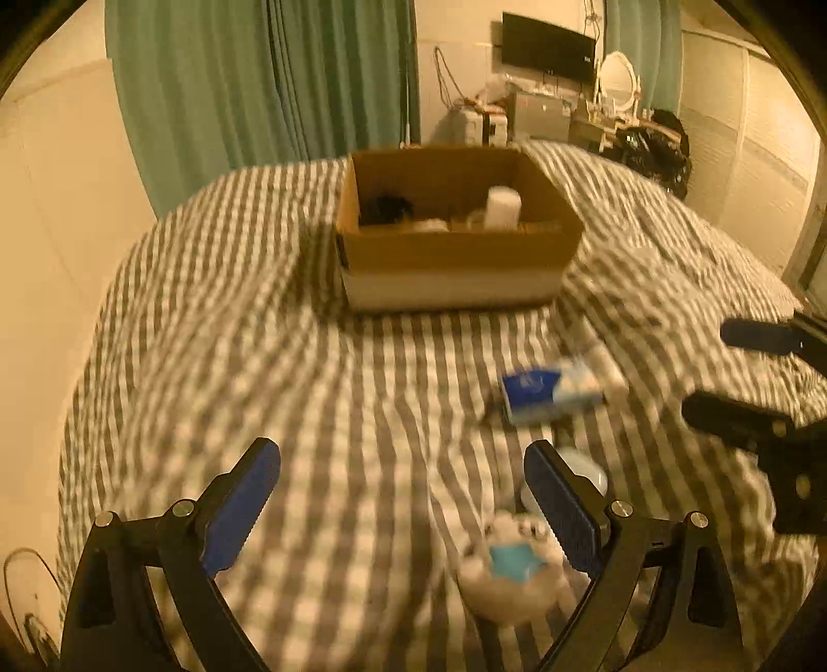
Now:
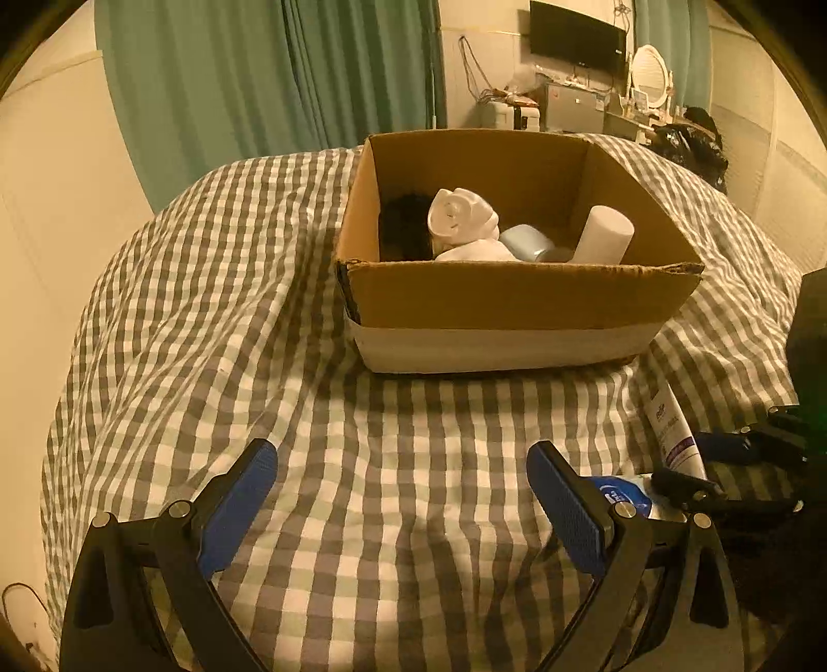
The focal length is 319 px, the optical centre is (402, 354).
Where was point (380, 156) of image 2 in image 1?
[359, 168]
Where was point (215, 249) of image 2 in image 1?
[233, 236]
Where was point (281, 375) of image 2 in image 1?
[295, 312]
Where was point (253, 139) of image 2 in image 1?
[239, 145]
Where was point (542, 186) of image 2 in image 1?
[482, 186]
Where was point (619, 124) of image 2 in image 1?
[585, 128]
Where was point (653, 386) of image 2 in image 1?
[567, 319]
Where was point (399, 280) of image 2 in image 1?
[373, 241]
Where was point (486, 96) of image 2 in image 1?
[457, 105]
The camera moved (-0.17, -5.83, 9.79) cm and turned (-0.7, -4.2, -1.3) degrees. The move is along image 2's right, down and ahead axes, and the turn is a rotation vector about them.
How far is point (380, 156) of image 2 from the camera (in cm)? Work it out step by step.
In image 1: (359, 168)
Lens distortion: too large to triangulate
Estimated depth ~ 24.9 cm
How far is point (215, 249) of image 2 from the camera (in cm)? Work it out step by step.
In image 1: (233, 236)
Lens distortion: too large to triangulate
Estimated depth ~ 26.5 cm
